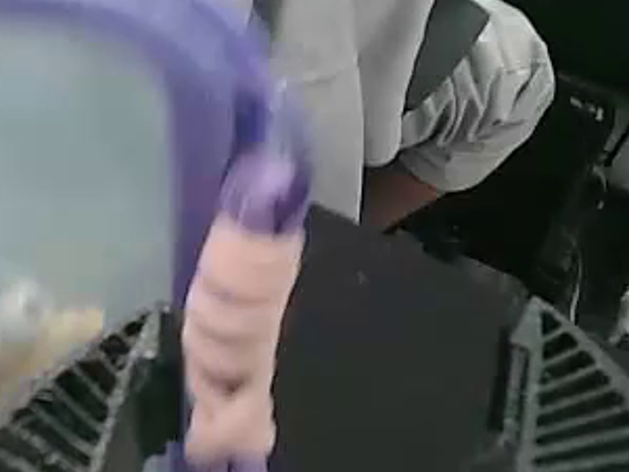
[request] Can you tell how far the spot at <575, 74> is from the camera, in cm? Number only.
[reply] 180.7
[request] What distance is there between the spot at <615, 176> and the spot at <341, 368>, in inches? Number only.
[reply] 64.1
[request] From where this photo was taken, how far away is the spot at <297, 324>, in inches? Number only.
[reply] 15.1
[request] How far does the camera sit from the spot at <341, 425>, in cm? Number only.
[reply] 35.0
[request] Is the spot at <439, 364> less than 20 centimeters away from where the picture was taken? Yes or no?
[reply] No.
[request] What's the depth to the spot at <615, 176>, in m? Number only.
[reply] 1.886
